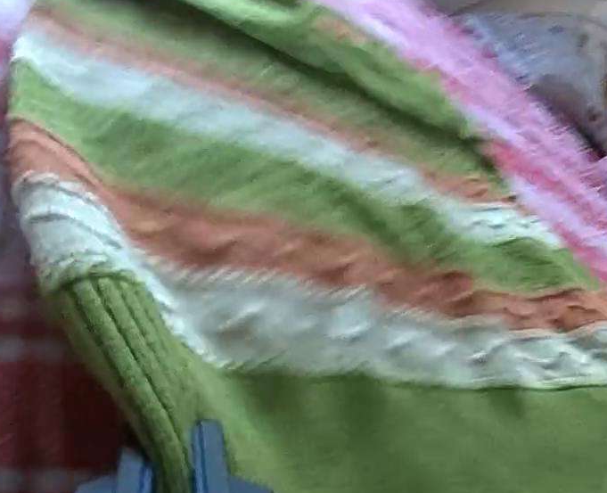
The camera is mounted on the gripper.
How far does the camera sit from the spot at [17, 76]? 19.0 cm.
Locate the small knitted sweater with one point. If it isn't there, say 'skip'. [277, 191]
